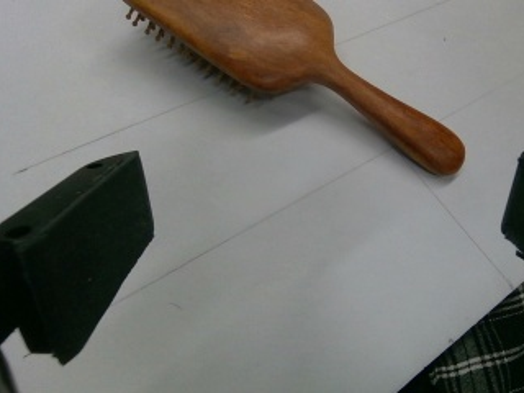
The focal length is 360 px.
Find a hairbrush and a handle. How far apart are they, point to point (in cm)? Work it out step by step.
Hairbrush: at (259, 41), depth ≈ 20.4 cm
Handle: at (426, 141), depth ≈ 21.2 cm
Gap across the image ≈ 11.4 cm
Depth gap = 21.2 − 20.4 = 0.8 cm
Straight-line distance = √(gap across the image² + depth gap²) = √(11.4² + 0.8²) = 11.4 cm
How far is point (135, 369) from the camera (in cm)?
15.8
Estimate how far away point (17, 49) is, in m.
0.227
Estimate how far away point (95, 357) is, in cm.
15.8
